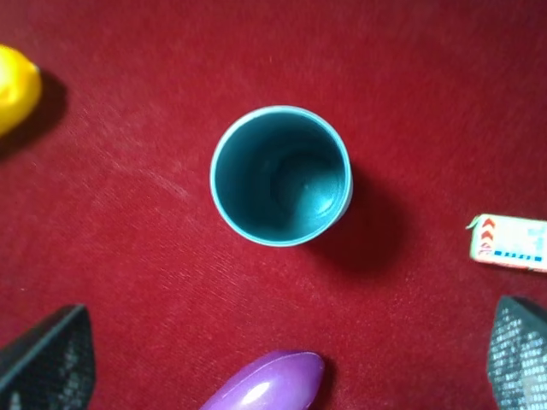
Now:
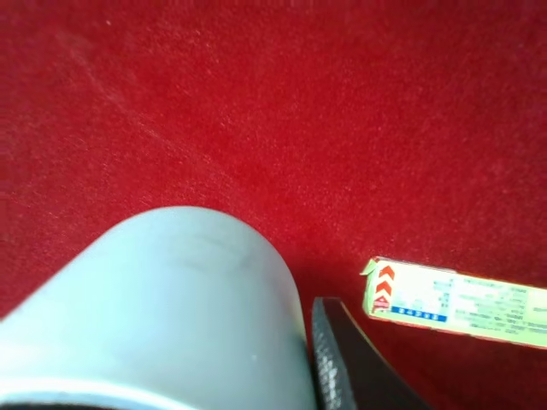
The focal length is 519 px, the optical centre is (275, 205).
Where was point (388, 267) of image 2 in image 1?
[489, 219]
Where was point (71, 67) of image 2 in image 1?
[244, 92]
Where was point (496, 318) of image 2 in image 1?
out of view
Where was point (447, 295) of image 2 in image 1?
[540, 239]
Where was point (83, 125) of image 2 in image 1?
hidden
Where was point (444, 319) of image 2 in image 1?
[540, 259]
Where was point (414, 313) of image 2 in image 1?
[514, 256]
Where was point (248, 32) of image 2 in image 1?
[367, 54]
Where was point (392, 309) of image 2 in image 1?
[495, 253]
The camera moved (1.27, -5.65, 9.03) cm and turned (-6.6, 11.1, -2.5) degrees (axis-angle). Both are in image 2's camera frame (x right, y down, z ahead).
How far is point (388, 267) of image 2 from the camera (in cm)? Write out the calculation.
In image 1: (489, 219)
Lens distortion: small
With the camera's turn undone = (489, 219) rotated by (6.6, -11.1, 2.5) degrees = (380, 167)
Disparity in y = 167 - 267 = -100 px
Pixels from centre = 167 - 205 = -38 px
Depth = (focal length * move down - pixels from centre * move ahead) / disparity = (519 * (-5.65) - (-38) * 9.03) / (-100) = (-2932.35 - (-343.14)) / (-100) = -2589.21 / (-100) = 25.9 cm
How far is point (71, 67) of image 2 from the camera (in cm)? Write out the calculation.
In image 1: (244, 92)
Lens distortion: small
With the camera's turn undone = (244, 92) rotated by (6.6, -11.1, 2.5) degrees = (144, 19)
Disparity in x = 144 - 71 = 73 px
Pixels from centre = 144 - 275 = -131 px
Depth = (focal length * move right - pixels from centre * move ahead) / disparity = (519 * 1.27 - (-131) * 9.03) / 73 = (659.13 - (-1182.93)) / 73 = 1842.06 / 73 = 25.2 cm
